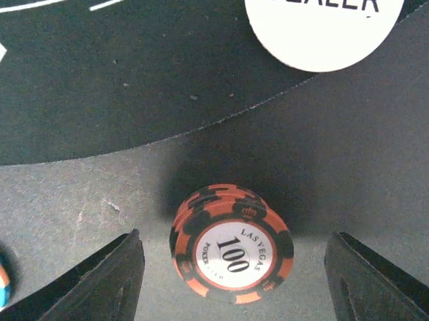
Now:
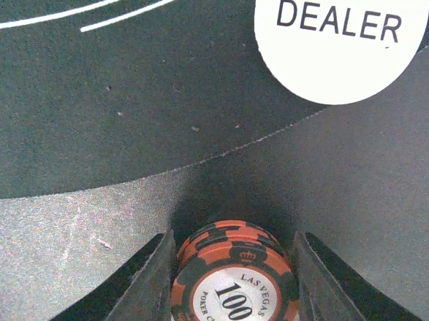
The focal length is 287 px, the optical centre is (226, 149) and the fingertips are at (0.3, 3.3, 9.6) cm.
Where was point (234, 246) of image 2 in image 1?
[237, 202]
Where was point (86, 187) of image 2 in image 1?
[97, 153]
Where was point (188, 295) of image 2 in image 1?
[192, 245]
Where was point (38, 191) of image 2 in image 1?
[55, 157]
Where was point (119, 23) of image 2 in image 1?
[123, 2]
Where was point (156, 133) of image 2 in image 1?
[158, 102]
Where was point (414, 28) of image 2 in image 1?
out of view
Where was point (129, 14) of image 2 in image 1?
out of view
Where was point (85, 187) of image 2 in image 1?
[96, 154]
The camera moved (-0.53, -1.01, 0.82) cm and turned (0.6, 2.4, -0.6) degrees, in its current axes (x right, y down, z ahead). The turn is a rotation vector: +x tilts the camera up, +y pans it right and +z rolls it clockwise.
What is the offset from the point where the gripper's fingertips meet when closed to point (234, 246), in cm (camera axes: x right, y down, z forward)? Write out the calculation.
Match in image 1: (237, 202)
Lens distortion: small
With the camera's turn undone = (237, 202) rotated by (-0.6, -2.4, 0.6) degrees = (224, 205)
Disparity in y = 205 - 246 = -41 px
Pixels from centre = 205 - 149 = 56 px
Depth = (focal length * move down - pixels from centre * move ahead) / disparity = (287 * (-1.01) - 56 * 0.82) / (-41) = (-289.87 - 45.92) / (-41) = -335.79 / (-41) = 8.2 cm
Right of the camera = (x - centre x) * depth / focal length = (234 - 226) * 8.2 / 287 = 0.2 cm
Down from the camera = (y - centre y) * depth / focal length = (246 - 149) * 8.2 / 287 = 2.8 cm
Offset = (right, down, depth) - fingertips = (0.2, 2.8, 8.2) - (0.3, 3.3, 9.6) = (-0.1, -0.5, -1.4) cm
Would the fingertips close on that exact spot? maybe
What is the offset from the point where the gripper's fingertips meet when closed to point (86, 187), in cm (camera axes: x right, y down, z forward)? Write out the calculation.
Match in image 1: (97, 153)
Lens distortion: small
With the camera's turn undone = (97, 153) rotated by (-0.6, -2.4, 0.6) degrees = (82, 155)
Disparity in y = 155 - 187 = -32 px
Pixels from centre = 155 - 149 = 6 px
Depth = (focal length * move down - pixels from centre * move ahead) / disparity = (287 * (-1.01) - 6 * 0.82) / (-32) = (-289.87 - 4.92) / (-32) = -294.79 / (-32) = 9.2 cm
Right of the camera = (x - centre x) * depth / focal length = (86 - 226) * 9.2 / 287 = -4.5 cm
Down from the camera = (y - centre y) * depth / focal length = (187 - 149) * 9.2 / 287 = 1.2 cm
Offset = (right, down, depth) - fingertips = (-4.5, 1.2, 9.2) - (0.3, 3.3, 9.6) = (-4.8, -2.1, -0.4) cm
Would the fingertips close on that exact spot? no
